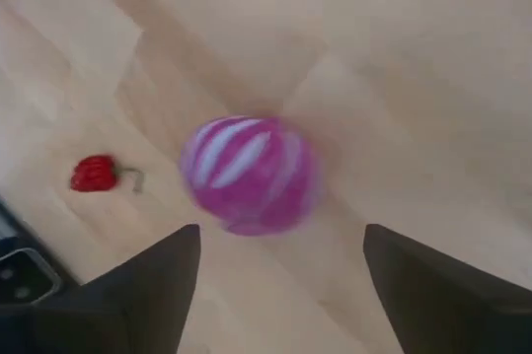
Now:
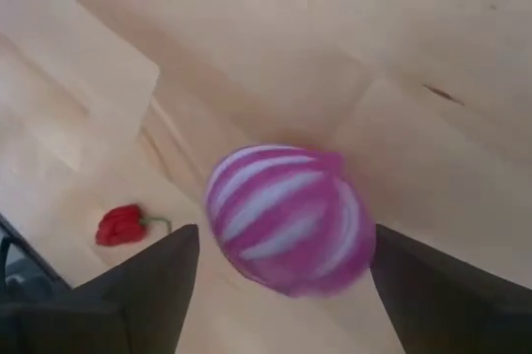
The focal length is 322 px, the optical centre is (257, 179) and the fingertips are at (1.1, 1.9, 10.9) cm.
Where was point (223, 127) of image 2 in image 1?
[195, 90]
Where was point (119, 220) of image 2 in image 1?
[93, 167]
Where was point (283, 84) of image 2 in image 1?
[249, 56]
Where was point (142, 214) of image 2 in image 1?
[115, 164]
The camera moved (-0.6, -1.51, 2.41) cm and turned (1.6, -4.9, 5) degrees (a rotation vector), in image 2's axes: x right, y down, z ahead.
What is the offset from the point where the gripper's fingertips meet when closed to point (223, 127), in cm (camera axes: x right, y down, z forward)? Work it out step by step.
Match in image 1: (195, 90)
Lens distortion: small
With the camera's turn undone = (195, 90) rotated by (-1.6, 4.9, -5) degrees = (217, 105)
Shift in y = 105 − 127 = -22 px
Pixels from centre = 105 − 179 = -74 px
Depth = (focal length × move down − pixels from centre × move ahead) / shift = (322 × (-1.51) − (-74) × 2.41) / (-22) = (-486.22 − (-178.34)) / (-22) = -307.88 / (-22) = 14.0 cm
Right of the camera = (x − centre x) × depth / focal length = (223 − 257) × 14.0 / 322 = -1.5 cm
Down from the camera = (y − centre y) × depth / focal length = (127 − 179) × 14.0 / 322 = -2.3 cm
From the fingertips = (right, down, depth) − fingertips = (-1.5, -2.3, 14.0) − (1.1, 1.9, 10.9) = (-2.6, -4.2, 3.1) cm
Between the fingers? no
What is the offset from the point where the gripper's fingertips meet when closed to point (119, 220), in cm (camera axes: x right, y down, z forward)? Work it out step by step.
Match in image 1: (93, 167)
Lens distortion: small
With the camera's turn undone = (93, 167) rotated by (-1.6, 4.9, -5) degrees = (126, 189)
Shift in y = 189 − 220 = -31 px
Pixels from centre = 189 − 179 = 10 px
Depth = (focal length × move down − pixels from centre × move ahead) / shift = (322 × (-1.51) − 10 × 2.41) / (-31) = (-486.22 − 24.1) / (-31) = -510.32 / (-31) = 16.5 cm
Right of the camera = (x − centre x) × depth / focal length = (119 − 257) × 16.5 / 322 = -7.1 cm
Down from the camera = (y − centre y) × depth / focal length = (220 − 179) × 16.5 / 322 = 2.1 cm
From the fingertips = (right, down, depth) − fingertips = (-7.1, 2.1, 16.5) − (1.1, 1.9, 10.9) = (-8.2, 0.2, 5.6) cm
Between the fingers? no
